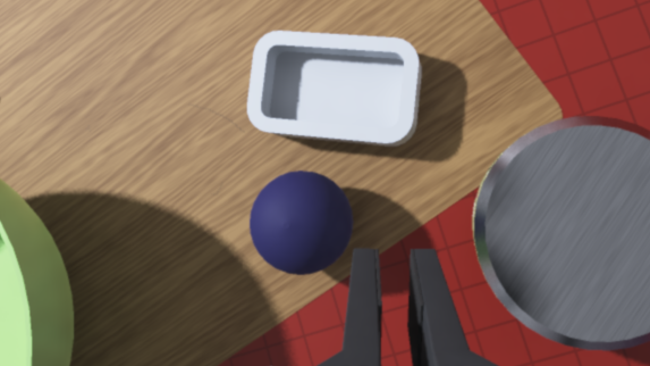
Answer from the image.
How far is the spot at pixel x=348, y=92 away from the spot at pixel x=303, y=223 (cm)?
6.7 cm
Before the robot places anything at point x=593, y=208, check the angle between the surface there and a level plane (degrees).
0°
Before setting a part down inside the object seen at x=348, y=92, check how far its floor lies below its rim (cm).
1.3 cm
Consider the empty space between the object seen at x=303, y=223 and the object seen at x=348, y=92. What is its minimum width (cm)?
1.5 cm
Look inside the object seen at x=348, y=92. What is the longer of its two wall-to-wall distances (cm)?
6.1 cm
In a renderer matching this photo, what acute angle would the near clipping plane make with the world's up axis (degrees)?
76°
